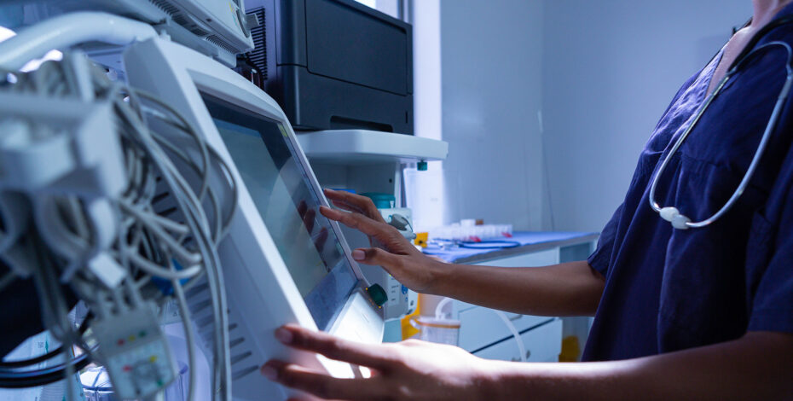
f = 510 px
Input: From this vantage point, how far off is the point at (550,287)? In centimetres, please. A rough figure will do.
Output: Looks like 79cm.
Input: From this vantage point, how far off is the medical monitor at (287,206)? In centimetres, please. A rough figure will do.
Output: Looks like 59cm.
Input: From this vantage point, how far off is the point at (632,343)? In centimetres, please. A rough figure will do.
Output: Looks like 64cm.
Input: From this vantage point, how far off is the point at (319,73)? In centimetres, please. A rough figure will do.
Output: Looks like 88cm.
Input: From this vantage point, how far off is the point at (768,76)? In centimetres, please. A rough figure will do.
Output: Looks like 56cm.
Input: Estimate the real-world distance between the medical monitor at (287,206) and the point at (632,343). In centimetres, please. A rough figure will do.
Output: Around 46cm, point to point.
